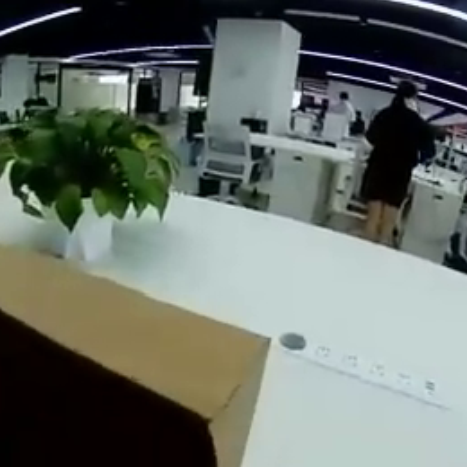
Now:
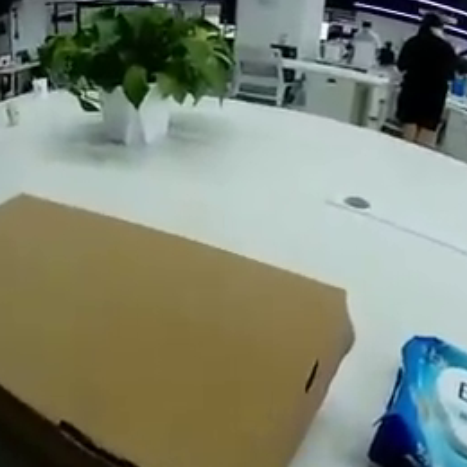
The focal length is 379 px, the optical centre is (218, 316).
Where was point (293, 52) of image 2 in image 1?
[263, 126]
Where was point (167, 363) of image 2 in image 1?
out of view
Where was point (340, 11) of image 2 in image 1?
[312, 80]
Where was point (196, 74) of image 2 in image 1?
[134, 190]
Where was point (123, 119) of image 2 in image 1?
[62, 235]
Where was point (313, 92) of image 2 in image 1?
[280, 168]
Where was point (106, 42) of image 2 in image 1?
[44, 155]
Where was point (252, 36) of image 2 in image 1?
[222, 111]
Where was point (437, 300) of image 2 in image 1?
out of view
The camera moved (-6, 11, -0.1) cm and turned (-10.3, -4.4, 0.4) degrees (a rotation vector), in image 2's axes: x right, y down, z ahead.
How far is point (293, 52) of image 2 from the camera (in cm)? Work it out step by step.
In image 1: (263, 126)
Lens distortion: too large to triangulate
Estimated depth ≈ 421.3 cm
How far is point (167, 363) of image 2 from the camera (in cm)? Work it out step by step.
In image 1: out of view, so can't triangulate
Estimated depth ≈ 16.8 cm
